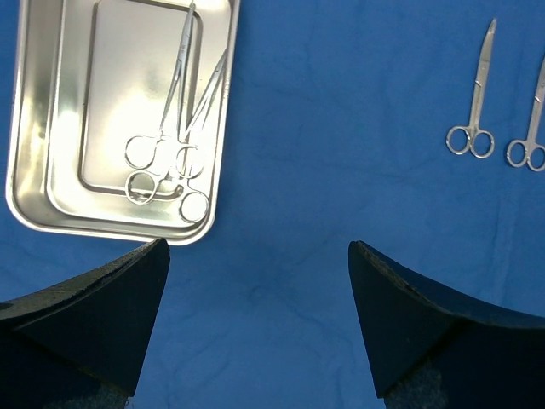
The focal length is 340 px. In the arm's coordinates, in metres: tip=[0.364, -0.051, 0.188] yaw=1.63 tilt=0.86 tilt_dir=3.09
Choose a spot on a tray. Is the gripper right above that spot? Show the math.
Tray: at (97, 60)
Going straight down, the gripper lands at: (244, 220)
Gap right in the image ≈ -0.130 m
Gap up in the image ≈ 0.141 m
Image right, in the arm's axes = (cos(yaw), sin(yaw)) = (cos(1.63), sin(1.63)) = (-0.059, 0.998)
Image up, in the arm's axes = (-sin(yaw), cos(yaw)) = (-0.998, -0.059)
Move = gap right × image right + gap up × image up = -0.130 × (-0.059, 0.998) + 0.141 × (-0.998, -0.059) = (-0.133, -0.138) m
Target = tip + move = (0.364, -0.051) + (-0.133, -0.138) = (0.231, -0.189) m
Length of the move = √((-0.133)² + (-0.138)²) = 0.192 m
Lined up (within 0.02 m)? 0.192 ≥ 0.02, so no
